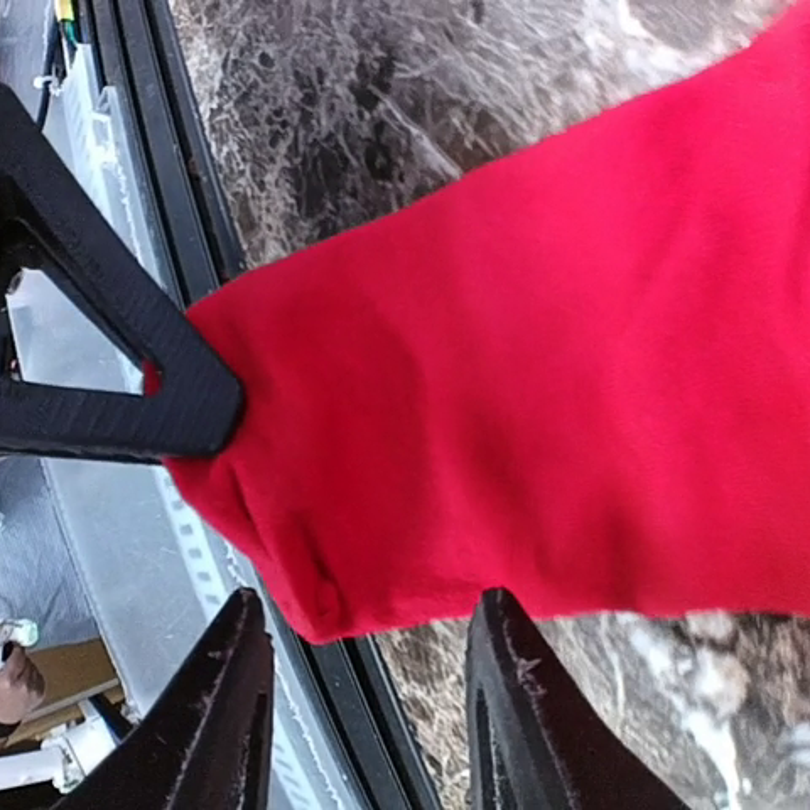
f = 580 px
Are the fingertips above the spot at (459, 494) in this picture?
no
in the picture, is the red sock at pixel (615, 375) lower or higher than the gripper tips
higher
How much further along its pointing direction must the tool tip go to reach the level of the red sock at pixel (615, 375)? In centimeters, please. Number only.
1.9
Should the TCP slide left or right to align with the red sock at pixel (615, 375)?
right
